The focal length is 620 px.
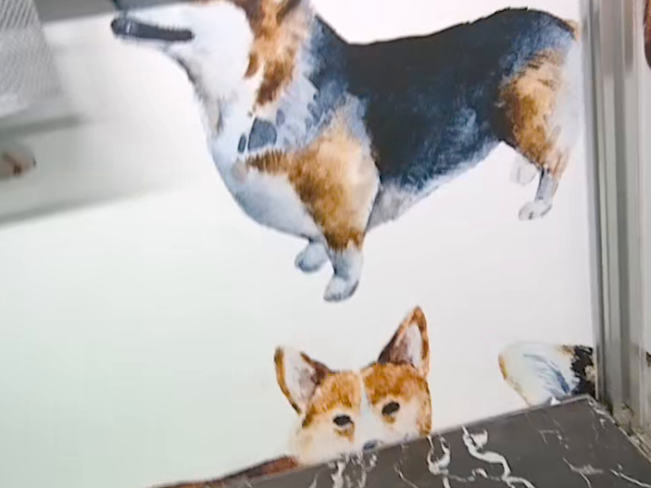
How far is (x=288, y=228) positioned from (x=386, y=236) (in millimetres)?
88

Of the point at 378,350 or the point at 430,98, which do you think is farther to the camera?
the point at 378,350

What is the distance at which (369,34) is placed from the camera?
51.4 centimetres

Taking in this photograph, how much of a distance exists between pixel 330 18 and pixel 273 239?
0.18 metres

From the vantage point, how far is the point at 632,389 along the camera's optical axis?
55.1 cm

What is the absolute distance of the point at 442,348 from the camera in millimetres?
595

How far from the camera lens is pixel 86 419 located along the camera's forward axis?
0.58 meters

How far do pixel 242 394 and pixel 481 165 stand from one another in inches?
11.67

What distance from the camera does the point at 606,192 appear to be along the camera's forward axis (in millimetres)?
522

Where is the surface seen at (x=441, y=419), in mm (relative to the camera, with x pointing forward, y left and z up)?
(613, -118, -165)

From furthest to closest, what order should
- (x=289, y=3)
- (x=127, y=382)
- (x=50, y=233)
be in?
(x=127, y=382) → (x=50, y=233) → (x=289, y=3)

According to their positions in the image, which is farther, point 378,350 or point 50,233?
point 378,350

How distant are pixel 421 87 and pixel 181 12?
20.0 cm

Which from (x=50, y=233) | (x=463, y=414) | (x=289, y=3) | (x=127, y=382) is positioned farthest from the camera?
(x=463, y=414)

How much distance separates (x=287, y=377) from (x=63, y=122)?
0.28 meters

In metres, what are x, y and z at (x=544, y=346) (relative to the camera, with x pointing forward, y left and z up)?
(0.604, -0.222, -0.097)

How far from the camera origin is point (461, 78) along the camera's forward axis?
528 mm

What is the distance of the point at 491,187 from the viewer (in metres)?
0.56

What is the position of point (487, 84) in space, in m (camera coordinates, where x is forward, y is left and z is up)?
(0.530, -0.143, 0.129)

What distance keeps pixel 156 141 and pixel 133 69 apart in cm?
5.4

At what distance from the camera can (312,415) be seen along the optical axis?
602 millimetres

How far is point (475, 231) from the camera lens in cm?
56.7

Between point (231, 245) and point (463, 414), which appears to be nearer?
point (231, 245)
